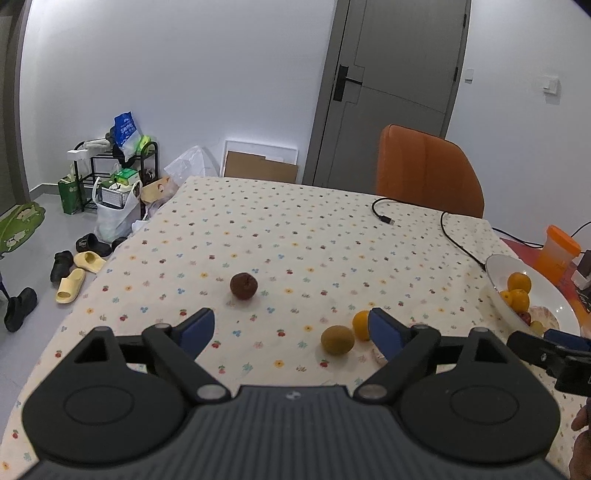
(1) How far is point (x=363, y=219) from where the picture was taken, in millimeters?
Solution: The camera is 456 mm from point (x=363, y=219).
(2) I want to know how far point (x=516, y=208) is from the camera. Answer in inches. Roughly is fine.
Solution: I'd say 37 in.
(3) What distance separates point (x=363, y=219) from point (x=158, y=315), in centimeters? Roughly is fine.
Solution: They're about 35 cm apart.
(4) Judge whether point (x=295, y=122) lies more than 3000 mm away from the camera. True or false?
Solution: False
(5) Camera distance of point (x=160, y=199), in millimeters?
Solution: Estimated at 1577 mm.
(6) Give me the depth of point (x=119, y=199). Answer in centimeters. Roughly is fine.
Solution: About 133 cm.
